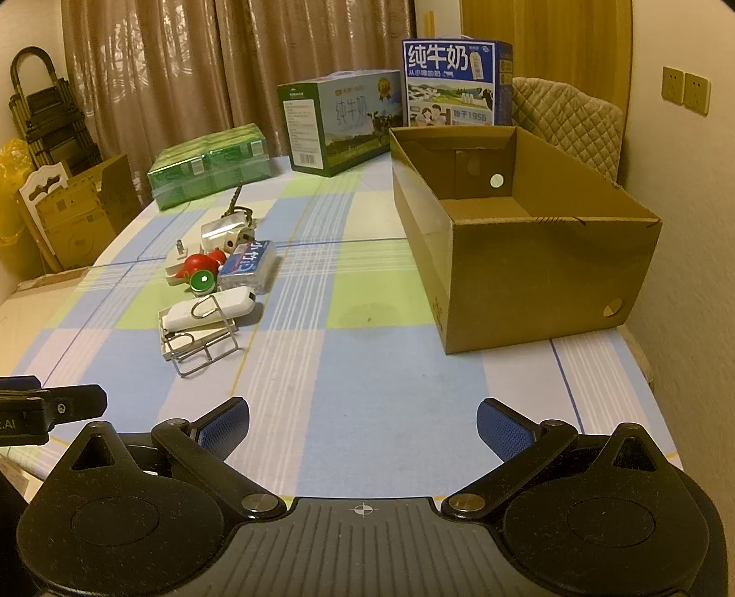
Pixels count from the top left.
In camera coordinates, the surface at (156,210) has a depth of 67.8 cm.
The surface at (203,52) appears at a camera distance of 125.4 cm.
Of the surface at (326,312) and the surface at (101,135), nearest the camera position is the surface at (326,312).
